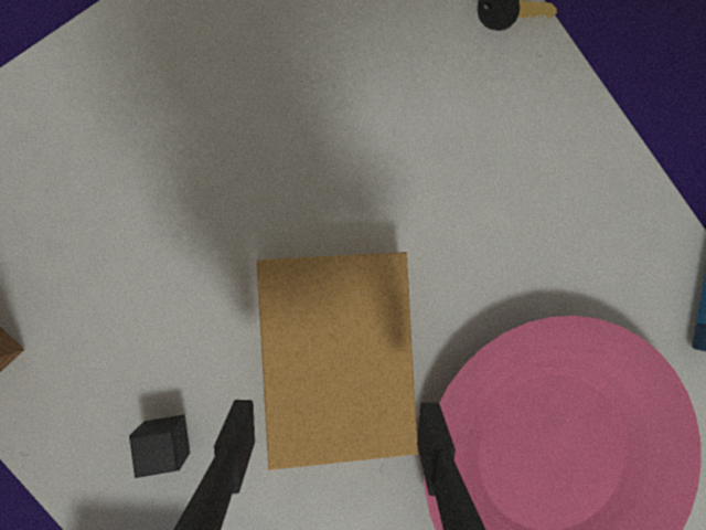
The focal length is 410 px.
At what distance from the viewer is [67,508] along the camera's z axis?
190 millimetres

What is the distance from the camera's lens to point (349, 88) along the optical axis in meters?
0.20

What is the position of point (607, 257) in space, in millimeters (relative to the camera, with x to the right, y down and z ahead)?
(135, -4, 219)

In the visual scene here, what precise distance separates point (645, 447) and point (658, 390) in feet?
0.10

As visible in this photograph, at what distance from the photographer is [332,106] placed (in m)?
0.20

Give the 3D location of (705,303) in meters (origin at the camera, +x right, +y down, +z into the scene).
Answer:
(0.185, 0.020, 0.216)

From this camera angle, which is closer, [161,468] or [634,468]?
[161,468]

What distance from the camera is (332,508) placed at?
0.20 meters

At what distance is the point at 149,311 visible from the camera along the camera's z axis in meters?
0.19

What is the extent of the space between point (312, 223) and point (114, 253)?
9.3 centimetres

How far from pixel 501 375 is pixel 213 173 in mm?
170

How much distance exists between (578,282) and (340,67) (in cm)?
16.4

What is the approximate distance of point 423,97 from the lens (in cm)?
20.7

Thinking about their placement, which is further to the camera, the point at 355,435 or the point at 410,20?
the point at 410,20

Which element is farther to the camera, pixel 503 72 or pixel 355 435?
pixel 503 72

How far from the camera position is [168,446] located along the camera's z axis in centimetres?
17.7

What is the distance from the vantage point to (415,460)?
0.681 ft
